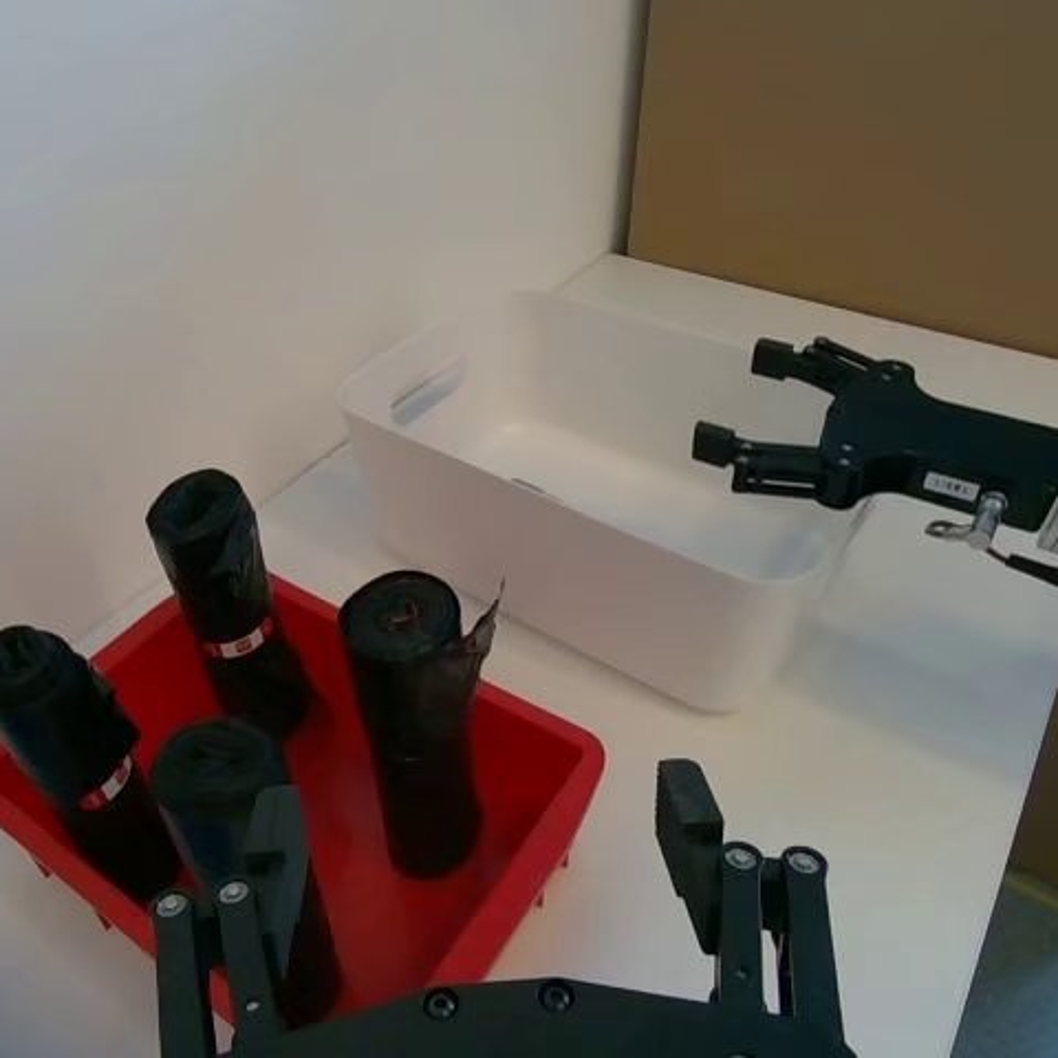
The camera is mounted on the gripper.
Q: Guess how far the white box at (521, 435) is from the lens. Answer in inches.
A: Approximately 26.5 in.
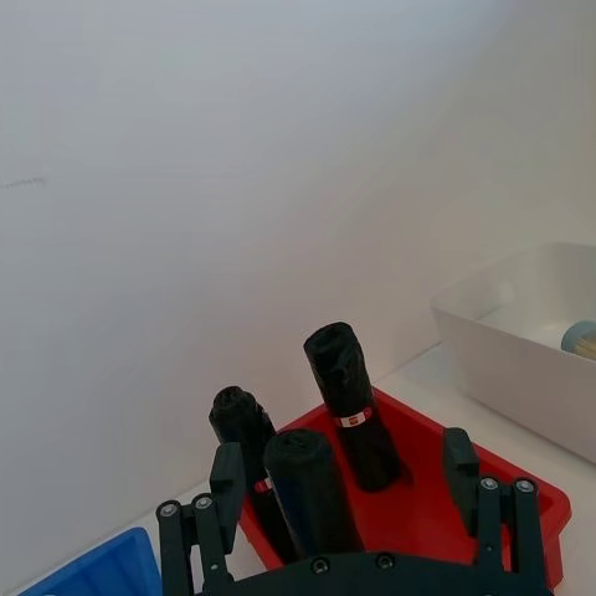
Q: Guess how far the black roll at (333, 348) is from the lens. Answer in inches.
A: Approximately 15.6 in.
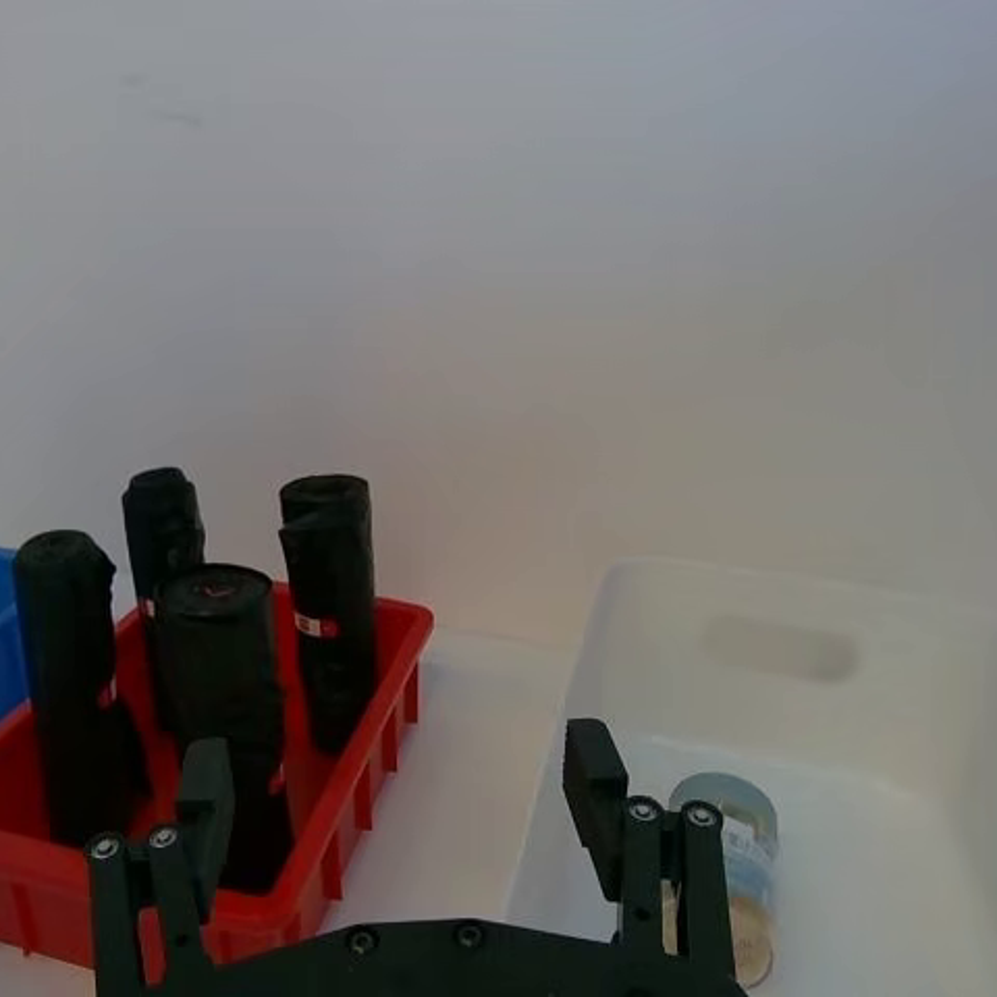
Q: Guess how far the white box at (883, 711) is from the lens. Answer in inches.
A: Approximately 16.7 in.
